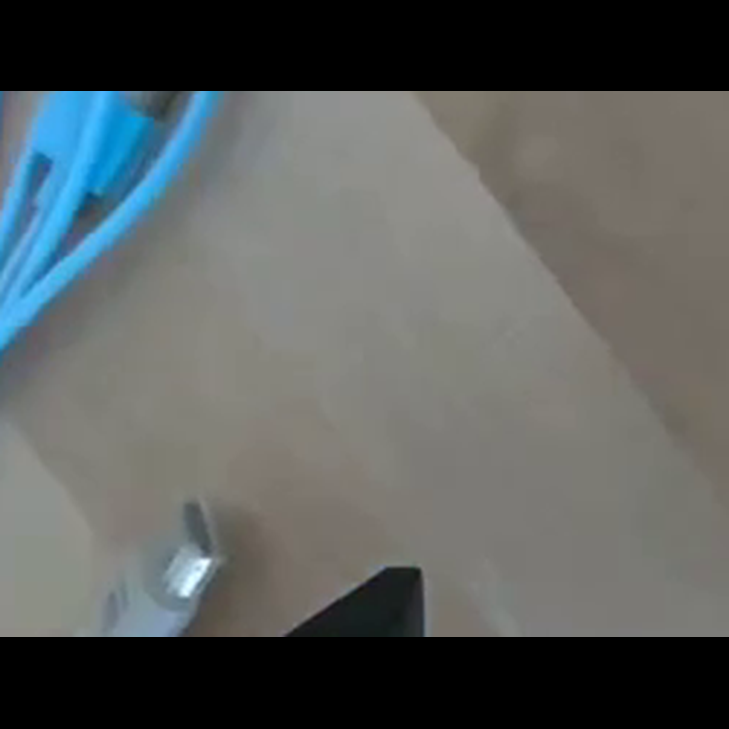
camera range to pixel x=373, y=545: 6 inches
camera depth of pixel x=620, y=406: 6 inches
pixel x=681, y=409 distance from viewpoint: 6 inches
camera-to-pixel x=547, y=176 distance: 6 inches
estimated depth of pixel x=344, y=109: 6 inches
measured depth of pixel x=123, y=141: 6 inches
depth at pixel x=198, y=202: 7 inches
